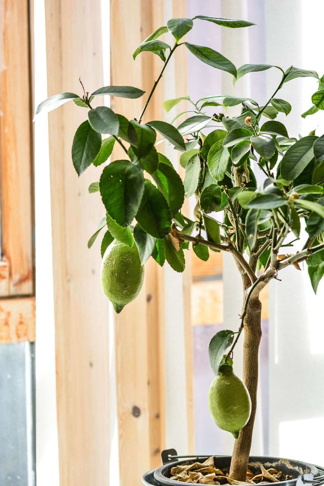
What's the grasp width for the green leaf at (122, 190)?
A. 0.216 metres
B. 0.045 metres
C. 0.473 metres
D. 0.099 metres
B
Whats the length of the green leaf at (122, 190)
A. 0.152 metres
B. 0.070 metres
B
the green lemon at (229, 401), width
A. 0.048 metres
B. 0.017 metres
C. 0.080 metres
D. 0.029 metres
A
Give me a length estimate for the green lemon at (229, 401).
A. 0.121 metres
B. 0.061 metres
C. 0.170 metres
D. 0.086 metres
D
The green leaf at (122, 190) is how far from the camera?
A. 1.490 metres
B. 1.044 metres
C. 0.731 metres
C
